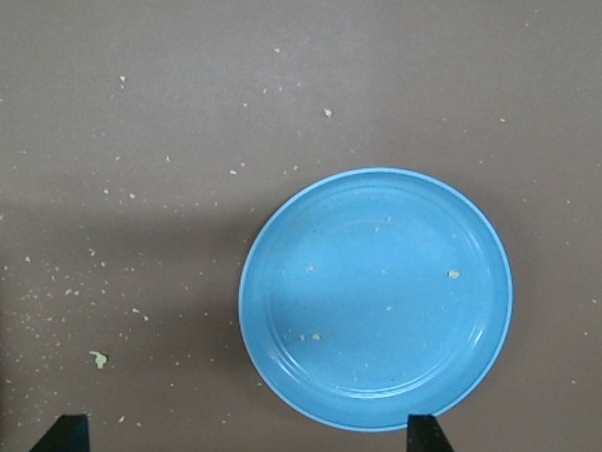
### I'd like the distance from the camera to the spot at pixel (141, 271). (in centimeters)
40.2 cm

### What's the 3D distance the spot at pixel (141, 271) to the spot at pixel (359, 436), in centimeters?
21.7 cm

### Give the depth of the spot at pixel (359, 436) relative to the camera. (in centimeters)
43.5 cm

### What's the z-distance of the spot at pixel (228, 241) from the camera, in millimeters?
403 mm

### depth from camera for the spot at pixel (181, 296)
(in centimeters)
40.7 cm

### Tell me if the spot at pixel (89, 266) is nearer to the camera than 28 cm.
No

